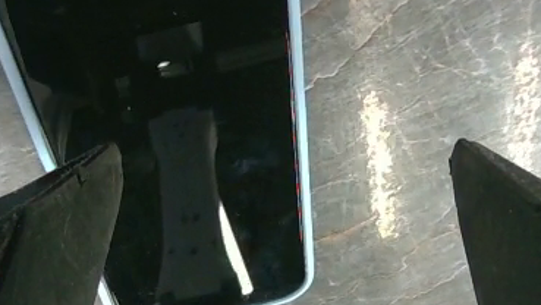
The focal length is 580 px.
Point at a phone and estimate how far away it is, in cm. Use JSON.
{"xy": [148, 37], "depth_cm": 14.6}
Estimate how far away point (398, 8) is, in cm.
17.4
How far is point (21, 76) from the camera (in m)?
0.143
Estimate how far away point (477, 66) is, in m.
0.197
